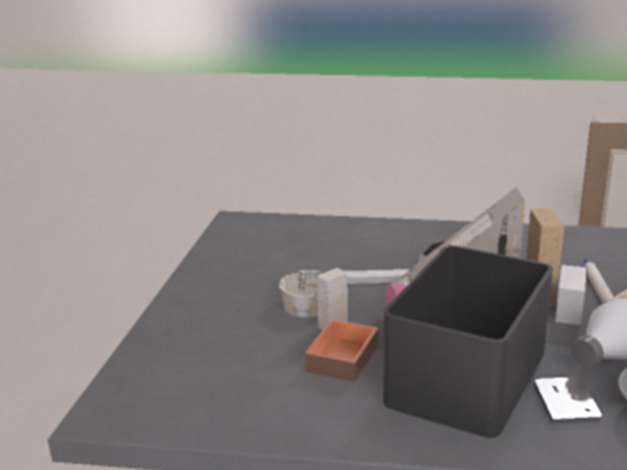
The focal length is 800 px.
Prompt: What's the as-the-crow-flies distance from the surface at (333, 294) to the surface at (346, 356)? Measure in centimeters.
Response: 7.6

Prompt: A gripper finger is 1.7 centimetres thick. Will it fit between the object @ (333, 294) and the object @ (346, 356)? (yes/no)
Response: No

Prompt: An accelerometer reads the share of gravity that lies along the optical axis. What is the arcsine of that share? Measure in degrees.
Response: 24

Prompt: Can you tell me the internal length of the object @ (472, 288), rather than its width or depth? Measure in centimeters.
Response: 16.5

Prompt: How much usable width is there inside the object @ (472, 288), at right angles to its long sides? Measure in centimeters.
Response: 11.2

